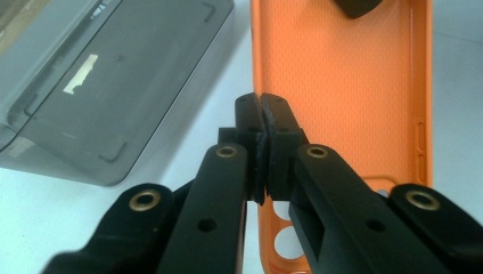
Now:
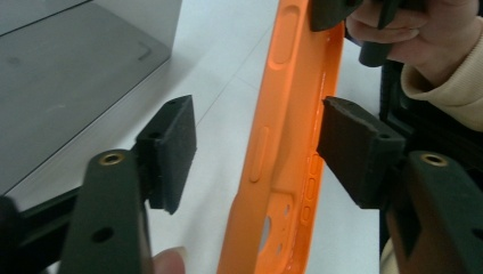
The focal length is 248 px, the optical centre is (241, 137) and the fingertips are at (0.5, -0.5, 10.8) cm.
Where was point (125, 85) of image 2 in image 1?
[200, 50]
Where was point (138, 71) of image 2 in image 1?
[207, 34]
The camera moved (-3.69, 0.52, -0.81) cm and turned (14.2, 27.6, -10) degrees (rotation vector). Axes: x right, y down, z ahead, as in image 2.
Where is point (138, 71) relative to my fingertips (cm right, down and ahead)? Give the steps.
Same point in image 1: (207, 34)
Lens distortion: small
Without the rotation = (207, 34) rotated by (-14.2, -27.6, 10) degrees = (91, 73)
Disparity in x = 91 - 138 = -47 px
Pixels from centre = 91 - 241 = -150 px
Depth = (focal length · move right - pixels from centre · move ahead) / disparity = (248 · (-3.69) - (-150) · (-0.81)) / (-47) = (-915.12 - 121.5) / (-47) = -1036.62 / (-47) = 22.1 cm
Right of the camera = (x - centre x) · depth / focal length = (138 - 241) · 22.1 / 248 = -9.2 cm
Down from the camera = (y - centre y) · depth / focal length = (71 - 137) · 22.1 / 248 = -5.9 cm
From the fingertips = (right, down, depth) - fingertips = (-9.2, -5.9, 22.1) - (0.5, -0.5, 10.8) = (-9.7, -5.4, 11.3) cm
Between the fingers? no
